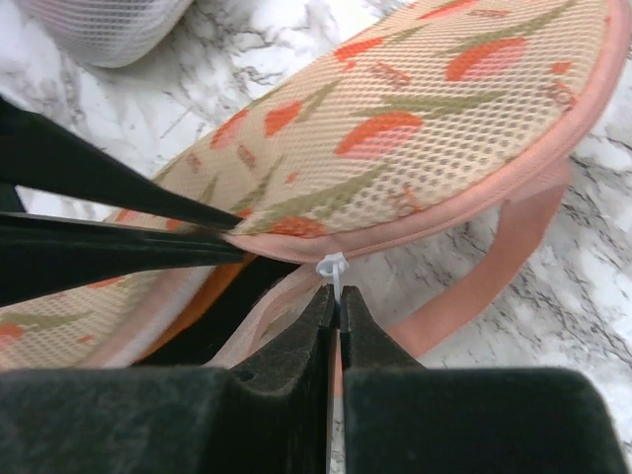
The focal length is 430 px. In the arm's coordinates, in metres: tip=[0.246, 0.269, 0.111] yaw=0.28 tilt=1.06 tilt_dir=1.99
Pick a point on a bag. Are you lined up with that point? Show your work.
Bag: pixel (424, 130)
Where the gripper would land, going straight down: (387, 300)
Offset right in the image ≈ 0.033 m
Offset up in the image ≈ 0.049 m
Image right, in the arm's axes = (cos(yaw), sin(yaw)) = (cos(0.28), sin(0.28)) = (0.961, 0.276)
Image up, in the arm's axes = (-sin(yaw), cos(yaw)) = (-0.276, 0.961)
Move = offset right × image right + offset up × image up = 0.033 × (0.961, 0.276) + 0.049 × (-0.276, 0.961) = (0.018, 0.056) m
New position = tip + move = (0.246, 0.269) + (0.018, 0.056) = (0.264, 0.325) m
Distance to move = √(0.018² + 0.056²) = 0.059 m
Lined up (within 0.02 m)? 0.059 ≥ 0.02, so no
